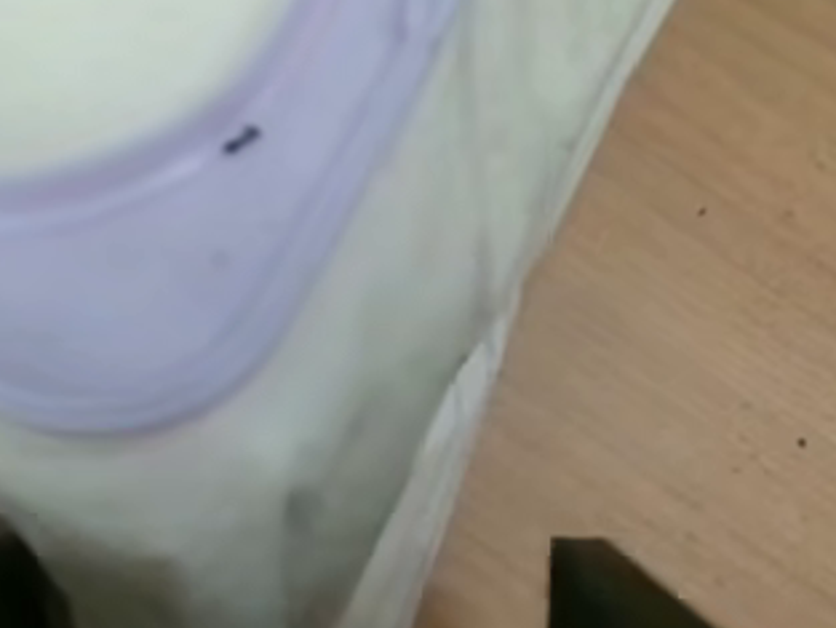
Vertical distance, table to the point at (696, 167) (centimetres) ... 0.0
